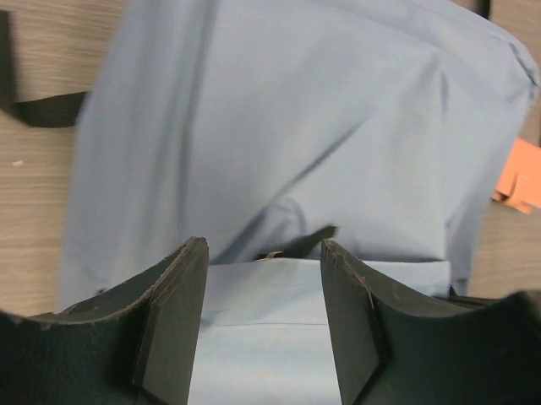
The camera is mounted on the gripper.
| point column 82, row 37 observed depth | 24 centimetres |
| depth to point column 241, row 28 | 17 centimetres |
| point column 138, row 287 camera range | 9 centimetres |
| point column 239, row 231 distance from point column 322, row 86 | 9 centimetres |
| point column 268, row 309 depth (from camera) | 21 centimetres |
